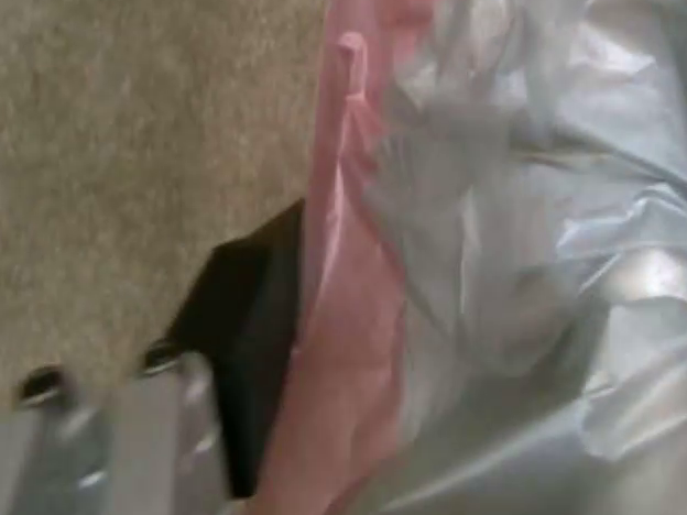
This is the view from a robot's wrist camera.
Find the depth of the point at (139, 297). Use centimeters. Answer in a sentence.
It's about 32.1 cm away.
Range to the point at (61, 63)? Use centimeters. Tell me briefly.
33.7 cm from the camera.
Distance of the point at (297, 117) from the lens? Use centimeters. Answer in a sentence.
It's about 36.5 cm away.
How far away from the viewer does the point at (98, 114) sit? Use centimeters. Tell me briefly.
Looks like 33.6 cm.
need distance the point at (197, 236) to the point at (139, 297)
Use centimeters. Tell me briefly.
Just about 4.1 cm.
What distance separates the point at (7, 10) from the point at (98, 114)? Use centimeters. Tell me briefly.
Roughly 6.9 cm.
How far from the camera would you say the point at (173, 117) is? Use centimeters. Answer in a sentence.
The point at (173, 117) sits about 34.6 cm away.
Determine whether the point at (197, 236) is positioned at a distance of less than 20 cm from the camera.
no
